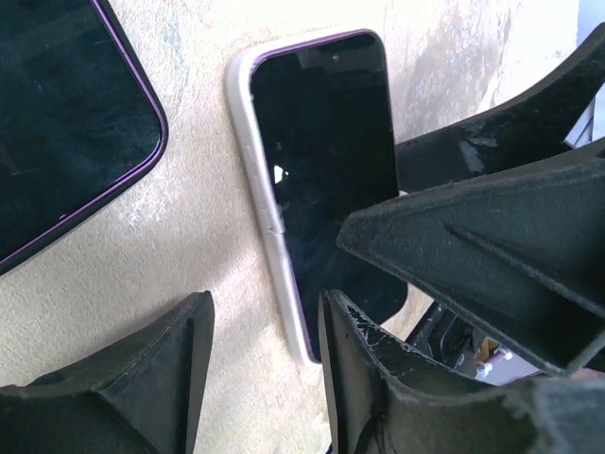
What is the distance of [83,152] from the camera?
0.107 meters

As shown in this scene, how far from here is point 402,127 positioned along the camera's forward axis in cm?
23.4

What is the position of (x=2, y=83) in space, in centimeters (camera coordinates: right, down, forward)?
(-7.0, -3.3, 9.2)

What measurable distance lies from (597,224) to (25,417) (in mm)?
131

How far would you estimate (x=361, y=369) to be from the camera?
0.260 feet

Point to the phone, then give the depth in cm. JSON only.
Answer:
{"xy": [321, 170], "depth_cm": 16.9}

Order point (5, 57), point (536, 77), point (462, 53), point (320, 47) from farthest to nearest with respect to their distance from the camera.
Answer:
1. point (536, 77)
2. point (462, 53)
3. point (320, 47)
4. point (5, 57)

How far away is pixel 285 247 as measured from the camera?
0.548 ft

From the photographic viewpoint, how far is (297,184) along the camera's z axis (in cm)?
16.3

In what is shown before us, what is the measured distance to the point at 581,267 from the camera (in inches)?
4.58

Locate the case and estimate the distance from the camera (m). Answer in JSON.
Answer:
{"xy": [249, 151], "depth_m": 0.149}

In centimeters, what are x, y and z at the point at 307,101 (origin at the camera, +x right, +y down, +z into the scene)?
(0.2, -4.9, 15.8)

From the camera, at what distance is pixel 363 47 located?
16.9 cm

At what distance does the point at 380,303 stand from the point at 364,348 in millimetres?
134

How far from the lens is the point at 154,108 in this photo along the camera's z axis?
0.117 m

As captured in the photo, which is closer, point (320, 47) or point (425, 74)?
point (320, 47)

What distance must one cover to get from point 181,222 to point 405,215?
0.078m

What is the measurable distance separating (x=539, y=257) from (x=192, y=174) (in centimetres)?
11.5

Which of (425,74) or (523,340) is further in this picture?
(425,74)
